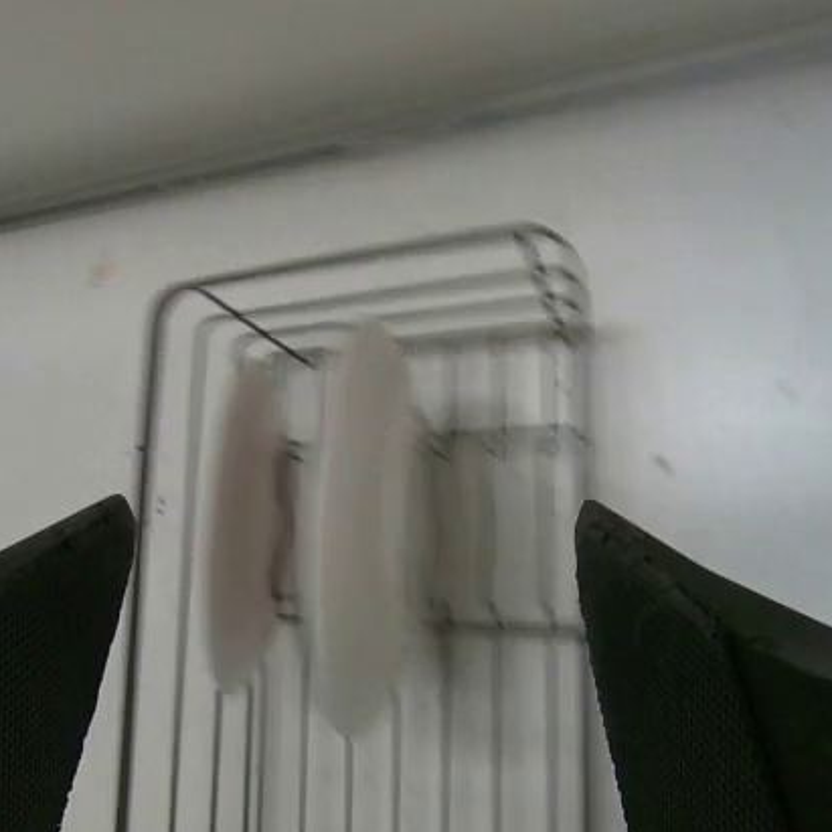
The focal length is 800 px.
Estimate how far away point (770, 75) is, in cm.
43.9
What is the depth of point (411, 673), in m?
0.48
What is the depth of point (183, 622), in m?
0.56
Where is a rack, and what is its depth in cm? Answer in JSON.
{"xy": [462, 802], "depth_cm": 45.3}
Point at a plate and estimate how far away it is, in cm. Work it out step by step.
Pixel: (247, 529)
Edges: (239, 688), (258, 364)
Size in the image = √((258 - 239)² + (688 - 364)²) = 325 px
Actual size ≈ 17.0 cm
Distance = focal length · actual size / size in the image = 800 · 17.0 / 325 = 41.8 cm
